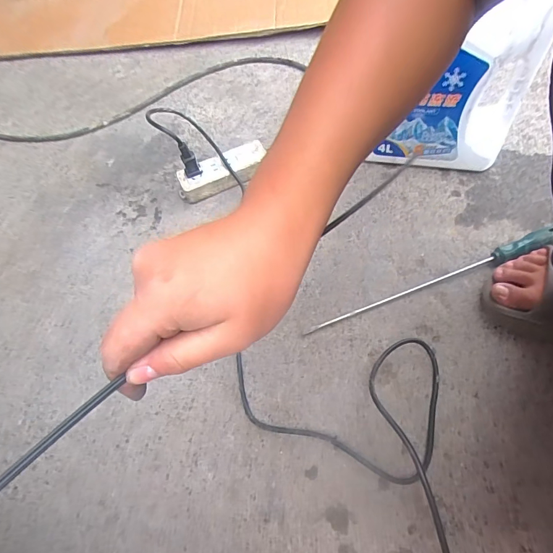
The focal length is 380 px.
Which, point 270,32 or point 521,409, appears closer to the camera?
point 521,409

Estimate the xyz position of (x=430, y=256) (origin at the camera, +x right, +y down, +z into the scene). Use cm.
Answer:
(23.0, -2.7, 55.6)

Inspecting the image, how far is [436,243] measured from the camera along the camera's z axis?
0.565 m

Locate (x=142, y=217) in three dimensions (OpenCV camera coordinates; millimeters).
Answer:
(-219, -94, 655)

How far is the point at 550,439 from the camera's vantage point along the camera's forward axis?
0.411m

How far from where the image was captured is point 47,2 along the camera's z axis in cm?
93.8

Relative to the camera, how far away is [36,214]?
26.69 inches

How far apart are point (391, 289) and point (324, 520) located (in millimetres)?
308

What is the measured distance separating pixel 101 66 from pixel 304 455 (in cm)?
87.5

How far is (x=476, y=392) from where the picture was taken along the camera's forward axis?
446 mm

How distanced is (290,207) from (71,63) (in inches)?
35.18

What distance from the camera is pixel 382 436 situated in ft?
1.430

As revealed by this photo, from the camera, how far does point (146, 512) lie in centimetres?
42.0

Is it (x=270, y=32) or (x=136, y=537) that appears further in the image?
(x=270, y=32)

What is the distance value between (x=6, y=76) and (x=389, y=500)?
1.076 metres

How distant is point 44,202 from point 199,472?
0.531 m

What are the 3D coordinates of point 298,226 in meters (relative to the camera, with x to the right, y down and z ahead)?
(0.013, -0.028, 0.221)

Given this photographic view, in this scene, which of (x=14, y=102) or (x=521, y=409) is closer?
(x=521, y=409)

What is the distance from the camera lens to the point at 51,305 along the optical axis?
583 mm

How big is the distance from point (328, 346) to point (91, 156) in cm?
56.7

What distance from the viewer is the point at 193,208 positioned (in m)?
0.646

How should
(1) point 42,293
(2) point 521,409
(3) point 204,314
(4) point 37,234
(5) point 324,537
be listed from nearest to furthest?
(3) point 204,314
(5) point 324,537
(2) point 521,409
(1) point 42,293
(4) point 37,234

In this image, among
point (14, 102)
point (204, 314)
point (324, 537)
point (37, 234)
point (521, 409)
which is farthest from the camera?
point (14, 102)
